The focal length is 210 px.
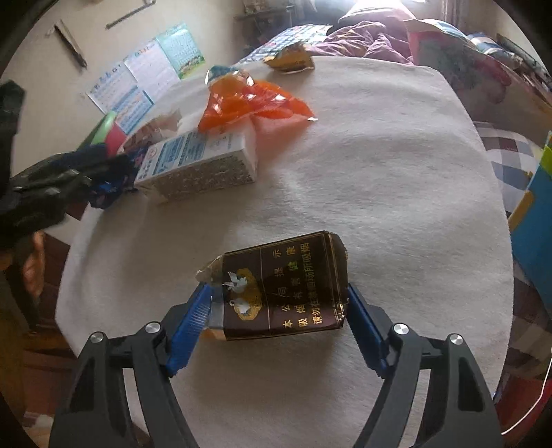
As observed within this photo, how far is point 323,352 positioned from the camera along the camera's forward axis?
0.113 m

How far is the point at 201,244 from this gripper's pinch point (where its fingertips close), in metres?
0.075

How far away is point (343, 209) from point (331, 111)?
12.2 centimetres

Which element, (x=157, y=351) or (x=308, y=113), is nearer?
(x=157, y=351)

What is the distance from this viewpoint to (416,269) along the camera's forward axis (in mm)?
117

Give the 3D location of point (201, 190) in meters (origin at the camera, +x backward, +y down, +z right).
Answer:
(-0.180, -0.038, -0.067)

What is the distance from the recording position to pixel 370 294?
0.393ft

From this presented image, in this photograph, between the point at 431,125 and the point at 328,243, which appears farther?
the point at 431,125

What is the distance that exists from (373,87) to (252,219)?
0.228 m

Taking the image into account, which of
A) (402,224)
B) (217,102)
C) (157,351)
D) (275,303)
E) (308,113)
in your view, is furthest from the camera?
(308,113)

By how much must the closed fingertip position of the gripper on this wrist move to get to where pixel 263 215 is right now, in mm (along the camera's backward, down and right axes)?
(-30, -49, -11)

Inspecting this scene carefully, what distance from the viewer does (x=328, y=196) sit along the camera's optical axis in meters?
0.153

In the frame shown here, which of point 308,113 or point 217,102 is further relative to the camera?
point 308,113

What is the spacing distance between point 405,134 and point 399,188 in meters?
0.069

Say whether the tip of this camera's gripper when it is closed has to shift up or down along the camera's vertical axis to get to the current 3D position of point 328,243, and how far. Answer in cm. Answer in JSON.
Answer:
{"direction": "up", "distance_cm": 3.1}

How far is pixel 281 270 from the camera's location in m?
0.111

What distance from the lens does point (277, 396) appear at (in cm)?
10.6

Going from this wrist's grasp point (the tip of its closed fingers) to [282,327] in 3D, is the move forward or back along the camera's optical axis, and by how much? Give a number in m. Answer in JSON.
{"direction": "back", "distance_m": 0.027}

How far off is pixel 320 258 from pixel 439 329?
0.098m

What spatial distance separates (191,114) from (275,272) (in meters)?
0.272

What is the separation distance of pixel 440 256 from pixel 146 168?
254mm

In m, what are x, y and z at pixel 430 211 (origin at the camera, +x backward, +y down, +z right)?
(-0.130, -0.016, 0.116)

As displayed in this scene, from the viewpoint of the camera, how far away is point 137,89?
1140mm

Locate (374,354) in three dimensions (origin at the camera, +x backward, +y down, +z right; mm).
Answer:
(-68, 49, 39)

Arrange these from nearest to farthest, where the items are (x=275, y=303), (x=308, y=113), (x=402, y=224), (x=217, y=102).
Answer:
(x=275, y=303) → (x=402, y=224) → (x=217, y=102) → (x=308, y=113)

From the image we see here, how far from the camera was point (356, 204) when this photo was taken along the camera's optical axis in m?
0.146

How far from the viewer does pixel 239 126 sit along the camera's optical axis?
0.152 meters
